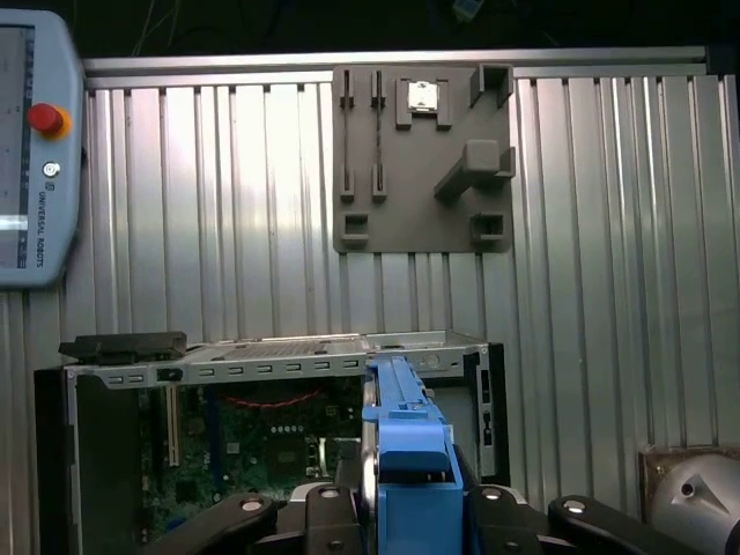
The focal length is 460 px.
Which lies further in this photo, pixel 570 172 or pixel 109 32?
pixel 109 32

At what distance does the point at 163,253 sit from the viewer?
52.2 centimetres

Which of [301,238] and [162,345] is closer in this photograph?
[162,345]

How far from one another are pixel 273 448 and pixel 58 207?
0.346 m

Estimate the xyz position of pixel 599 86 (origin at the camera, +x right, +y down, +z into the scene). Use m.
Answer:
(0.282, -0.242, 0.556)

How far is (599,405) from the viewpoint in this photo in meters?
0.538

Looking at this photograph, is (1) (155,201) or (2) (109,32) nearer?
(1) (155,201)

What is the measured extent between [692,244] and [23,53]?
792mm

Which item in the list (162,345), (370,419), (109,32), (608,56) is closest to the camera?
(370,419)

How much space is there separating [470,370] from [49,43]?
0.551 meters

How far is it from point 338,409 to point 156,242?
28.1 cm

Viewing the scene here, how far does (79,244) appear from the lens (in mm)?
516

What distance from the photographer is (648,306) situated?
0.545 metres

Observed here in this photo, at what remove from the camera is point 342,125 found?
52.8 centimetres

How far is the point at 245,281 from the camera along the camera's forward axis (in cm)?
52.5

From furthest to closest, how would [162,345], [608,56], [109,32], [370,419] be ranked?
[109,32] > [608,56] > [162,345] > [370,419]

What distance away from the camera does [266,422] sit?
0.503 m

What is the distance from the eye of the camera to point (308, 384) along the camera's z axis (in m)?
0.505

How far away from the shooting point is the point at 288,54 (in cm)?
53.5

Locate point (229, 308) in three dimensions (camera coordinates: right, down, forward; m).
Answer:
(-0.161, 0.029, 0.523)

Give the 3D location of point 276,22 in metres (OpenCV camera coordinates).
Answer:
(-0.282, -0.791, 1.375)

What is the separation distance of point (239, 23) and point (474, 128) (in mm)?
1154

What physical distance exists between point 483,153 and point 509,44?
49.19 inches
